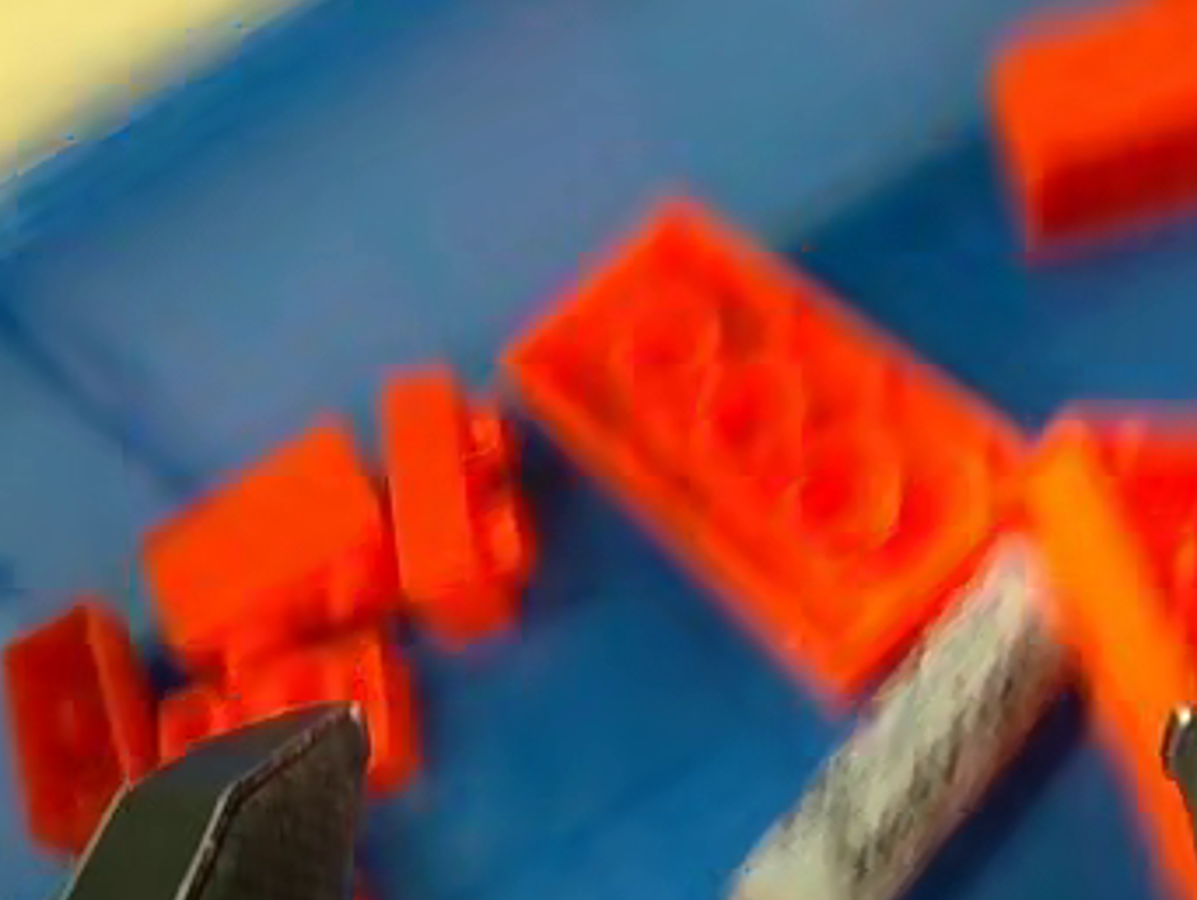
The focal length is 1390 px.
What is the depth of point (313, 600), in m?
0.173
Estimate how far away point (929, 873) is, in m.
0.148
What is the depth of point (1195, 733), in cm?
9.8
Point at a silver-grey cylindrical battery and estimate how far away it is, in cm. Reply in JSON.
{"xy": [978, 681], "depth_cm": 14.2}
